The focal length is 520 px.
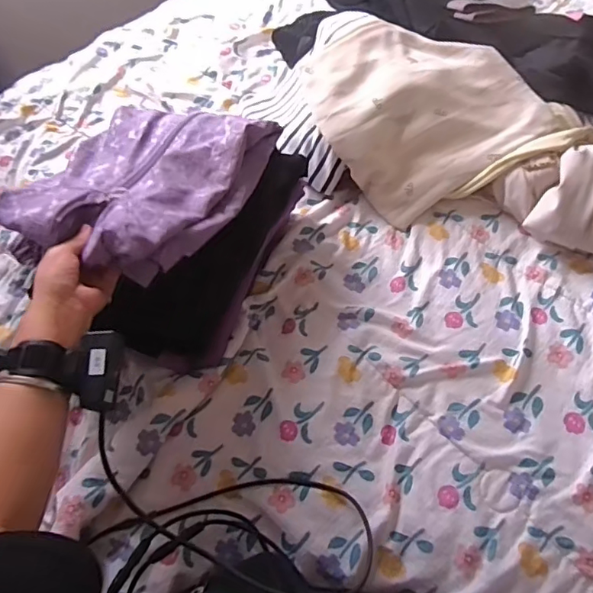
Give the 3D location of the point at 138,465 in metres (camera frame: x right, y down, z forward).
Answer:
(-0.182, 0.196, 0.617)

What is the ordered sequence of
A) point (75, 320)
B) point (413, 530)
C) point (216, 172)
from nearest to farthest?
point (75, 320) < point (413, 530) < point (216, 172)

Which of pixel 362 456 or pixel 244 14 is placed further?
pixel 244 14

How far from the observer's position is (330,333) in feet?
2.29

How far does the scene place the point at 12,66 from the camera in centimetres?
148.8

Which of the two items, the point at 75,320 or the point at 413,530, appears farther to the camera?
the point at 413,530

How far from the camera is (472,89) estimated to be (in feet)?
2.54

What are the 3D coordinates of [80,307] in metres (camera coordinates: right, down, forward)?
(-0.213, 0.011, 0.527)

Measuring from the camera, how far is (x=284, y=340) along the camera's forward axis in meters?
0.70

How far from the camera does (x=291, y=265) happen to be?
2.471 feet

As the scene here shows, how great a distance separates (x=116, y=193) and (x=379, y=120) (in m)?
0.38

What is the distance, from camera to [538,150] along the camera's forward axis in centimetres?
70.8

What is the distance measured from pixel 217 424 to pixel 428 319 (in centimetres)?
30.4

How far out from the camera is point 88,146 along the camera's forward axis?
0.73 m

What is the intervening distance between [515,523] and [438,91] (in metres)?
0.60

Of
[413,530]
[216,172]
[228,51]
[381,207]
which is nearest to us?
[413,530]

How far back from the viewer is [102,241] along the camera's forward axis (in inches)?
20.51

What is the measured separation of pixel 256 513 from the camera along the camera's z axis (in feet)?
1.98

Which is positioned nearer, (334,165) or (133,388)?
(133,388)

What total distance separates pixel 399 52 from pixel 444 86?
9.3 centimetres

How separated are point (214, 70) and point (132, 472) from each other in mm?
741

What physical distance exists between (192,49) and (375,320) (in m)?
0.71

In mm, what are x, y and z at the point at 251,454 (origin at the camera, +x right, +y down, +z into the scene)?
(-53, 190, 631)
